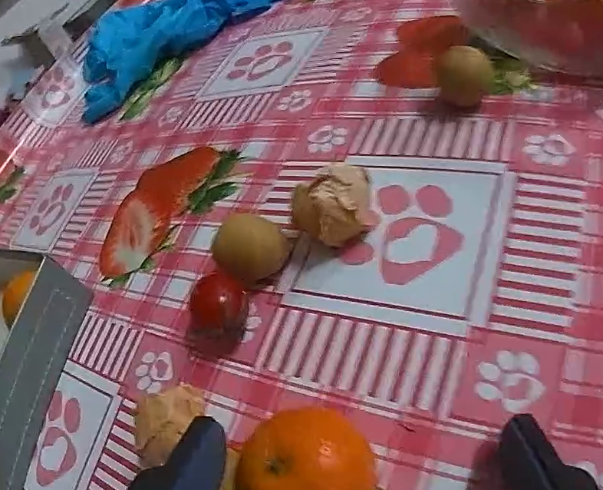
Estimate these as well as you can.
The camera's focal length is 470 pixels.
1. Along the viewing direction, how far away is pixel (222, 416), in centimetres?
15.3 cm
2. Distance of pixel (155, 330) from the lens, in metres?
0.189 m
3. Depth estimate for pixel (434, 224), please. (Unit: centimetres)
16.3 cm
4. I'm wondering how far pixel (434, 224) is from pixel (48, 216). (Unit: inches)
10.5 in
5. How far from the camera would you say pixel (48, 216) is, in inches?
11.8 in
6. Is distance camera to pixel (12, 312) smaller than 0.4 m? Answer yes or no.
Yes
